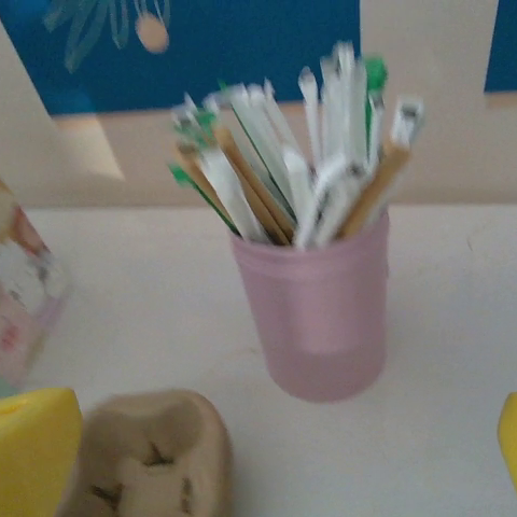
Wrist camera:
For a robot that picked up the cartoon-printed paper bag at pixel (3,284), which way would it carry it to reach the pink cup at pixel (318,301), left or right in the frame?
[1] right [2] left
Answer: [1]
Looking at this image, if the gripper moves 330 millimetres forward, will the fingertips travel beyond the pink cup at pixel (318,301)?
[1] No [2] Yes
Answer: [2]
